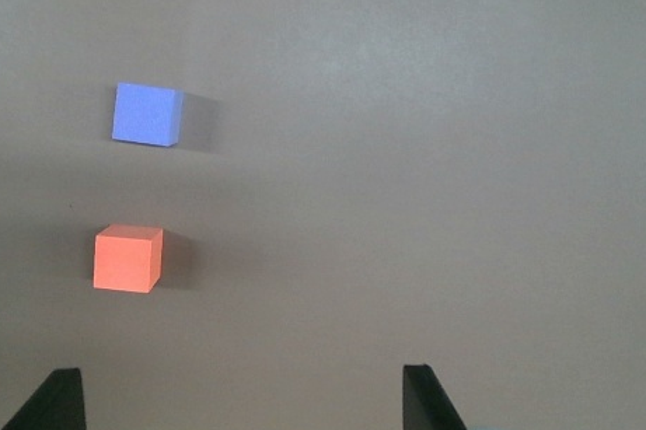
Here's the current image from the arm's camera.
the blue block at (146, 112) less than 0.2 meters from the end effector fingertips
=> No
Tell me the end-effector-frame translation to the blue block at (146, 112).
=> Left by 0.126 meters, up by 0.081 meters, forward by 0.422 meters
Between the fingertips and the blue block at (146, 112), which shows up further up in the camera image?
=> The blue block at (146, 112)
